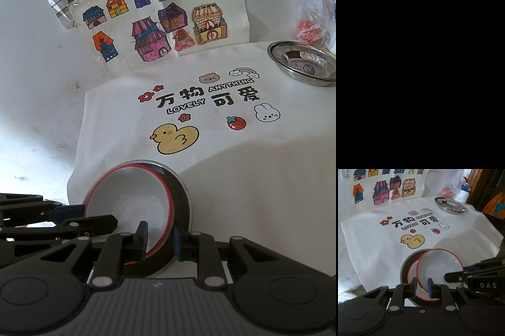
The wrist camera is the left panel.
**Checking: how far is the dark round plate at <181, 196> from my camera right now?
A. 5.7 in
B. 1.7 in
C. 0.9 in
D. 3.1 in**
A.

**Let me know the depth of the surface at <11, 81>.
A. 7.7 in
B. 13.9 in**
B.

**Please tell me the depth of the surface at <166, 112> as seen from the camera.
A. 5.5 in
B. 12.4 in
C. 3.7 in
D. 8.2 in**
B.

